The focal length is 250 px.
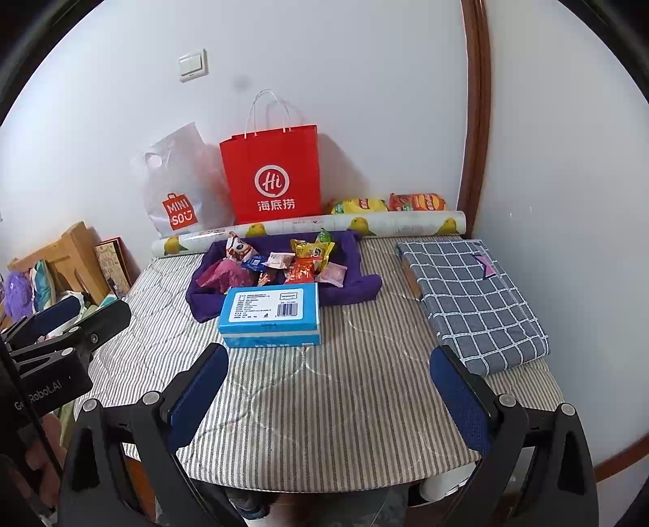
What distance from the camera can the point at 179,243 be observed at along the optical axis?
572 millimetres

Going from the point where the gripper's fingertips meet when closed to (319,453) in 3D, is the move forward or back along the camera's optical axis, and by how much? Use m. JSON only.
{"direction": "forward", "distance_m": 0.122}

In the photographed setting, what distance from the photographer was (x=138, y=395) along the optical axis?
0.954 feet

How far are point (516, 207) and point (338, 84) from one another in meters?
0.568

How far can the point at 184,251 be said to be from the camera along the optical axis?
0.586 meters

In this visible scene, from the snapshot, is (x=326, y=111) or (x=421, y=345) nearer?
(x=421, y=345)

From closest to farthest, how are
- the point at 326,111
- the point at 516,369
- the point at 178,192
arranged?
1. the point at 516,369
2. the point at 178,192
3. the point at 326,111

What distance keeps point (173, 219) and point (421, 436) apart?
713 mm

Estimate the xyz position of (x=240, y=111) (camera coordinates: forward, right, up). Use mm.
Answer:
(535, -239, 440)

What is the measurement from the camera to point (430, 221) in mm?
592

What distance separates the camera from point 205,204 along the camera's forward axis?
557 mm

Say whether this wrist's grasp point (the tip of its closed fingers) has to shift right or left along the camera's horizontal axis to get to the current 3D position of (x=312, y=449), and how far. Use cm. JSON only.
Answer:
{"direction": "left", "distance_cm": 2.2}

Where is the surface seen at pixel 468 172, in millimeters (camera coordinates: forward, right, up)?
(644, 433, 321)

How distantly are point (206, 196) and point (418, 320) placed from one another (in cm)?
55.5

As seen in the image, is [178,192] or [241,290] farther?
[178,192]

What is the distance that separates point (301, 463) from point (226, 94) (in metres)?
0.798

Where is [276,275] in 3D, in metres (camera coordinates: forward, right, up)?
(0.506, -0.110, 0.001)

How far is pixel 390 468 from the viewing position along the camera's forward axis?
0.755ft

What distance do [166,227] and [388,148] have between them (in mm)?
661

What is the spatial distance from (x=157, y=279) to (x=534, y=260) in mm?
954

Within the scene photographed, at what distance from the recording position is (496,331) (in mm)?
347

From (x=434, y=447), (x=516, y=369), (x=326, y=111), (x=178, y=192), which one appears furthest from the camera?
(x=326, y=111)

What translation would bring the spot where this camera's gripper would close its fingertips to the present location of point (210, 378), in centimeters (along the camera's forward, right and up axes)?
(-3.8, -5.2, -0.7)

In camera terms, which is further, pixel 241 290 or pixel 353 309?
pixel 353 309

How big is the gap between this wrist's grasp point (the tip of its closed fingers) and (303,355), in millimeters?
258

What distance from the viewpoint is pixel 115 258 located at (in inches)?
27.78

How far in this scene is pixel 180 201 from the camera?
0.532 m
